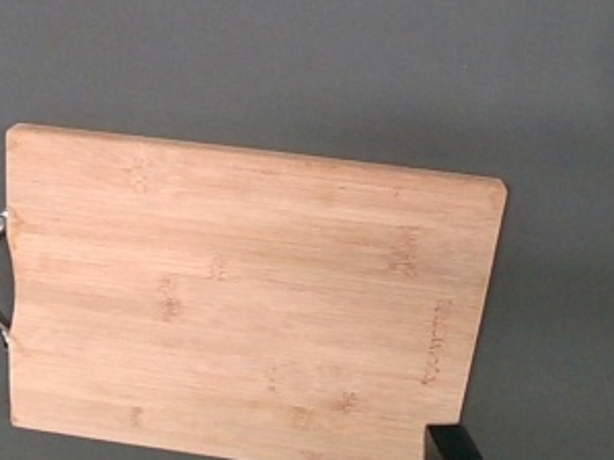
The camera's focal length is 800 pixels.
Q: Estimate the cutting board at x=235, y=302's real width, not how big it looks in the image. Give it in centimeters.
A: 32
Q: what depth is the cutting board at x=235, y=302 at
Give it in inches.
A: 22
